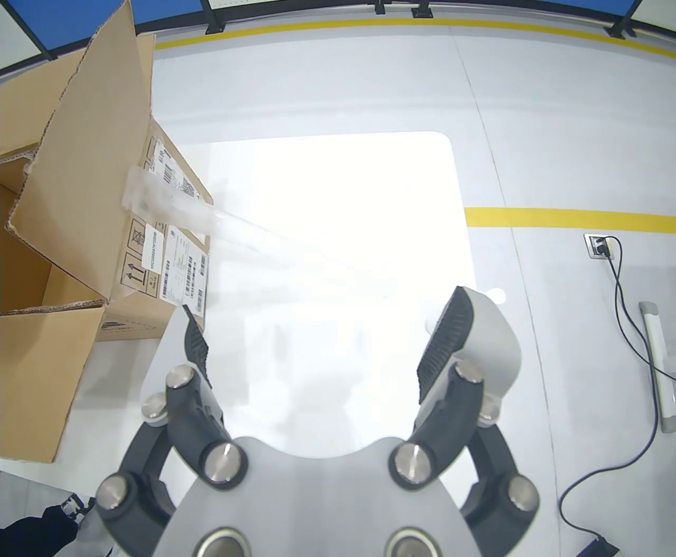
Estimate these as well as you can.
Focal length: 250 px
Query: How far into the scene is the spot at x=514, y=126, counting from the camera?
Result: 124.2 centimetres.
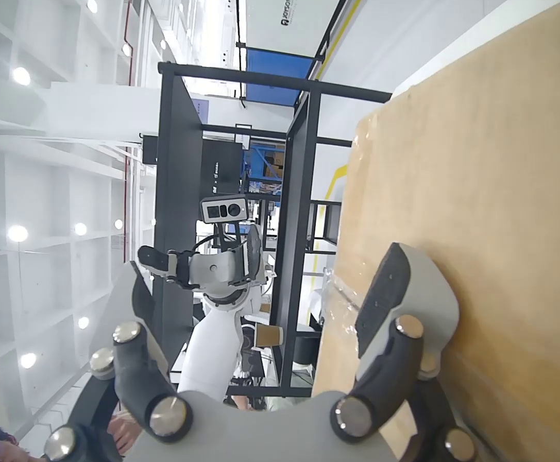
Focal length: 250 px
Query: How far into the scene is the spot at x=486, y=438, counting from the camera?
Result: 7.0 centimetres.
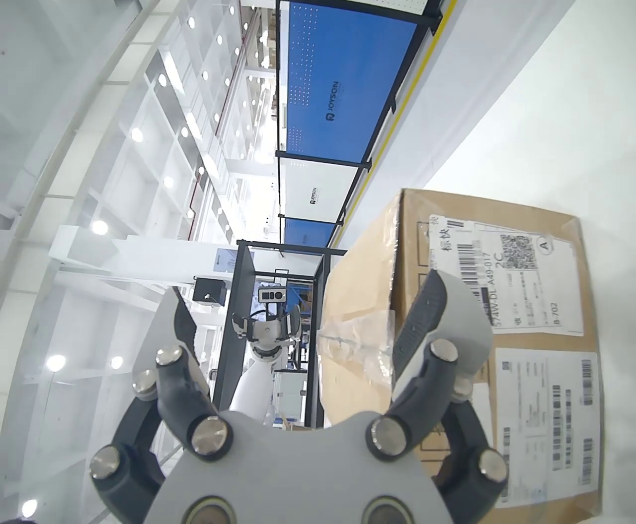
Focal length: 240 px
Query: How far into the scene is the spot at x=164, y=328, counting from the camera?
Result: 9.0 centimetres.
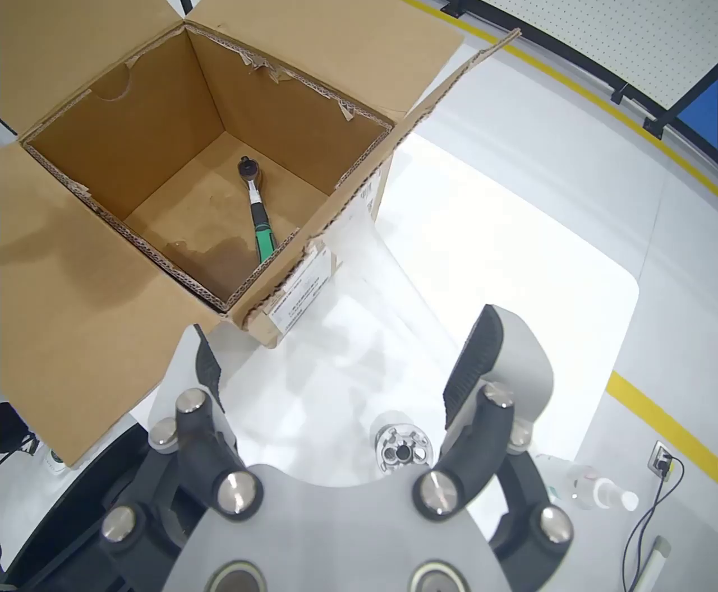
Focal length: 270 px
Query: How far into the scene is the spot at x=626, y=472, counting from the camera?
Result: 89.4 centimetres.
